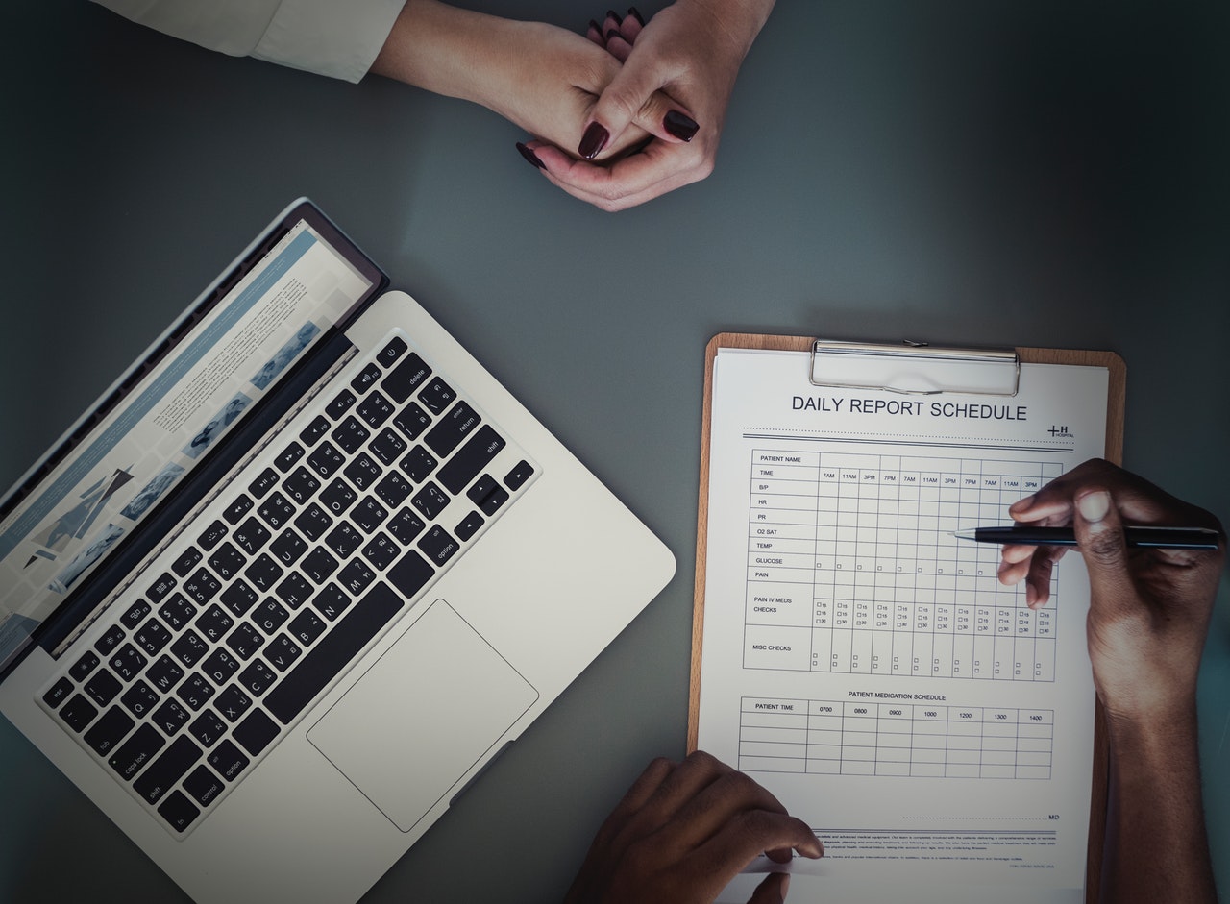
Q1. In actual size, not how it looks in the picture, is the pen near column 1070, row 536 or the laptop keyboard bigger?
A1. The laptop keyboard

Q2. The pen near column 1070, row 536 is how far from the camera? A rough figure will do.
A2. 588 mm

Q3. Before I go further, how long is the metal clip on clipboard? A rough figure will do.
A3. 114 mm

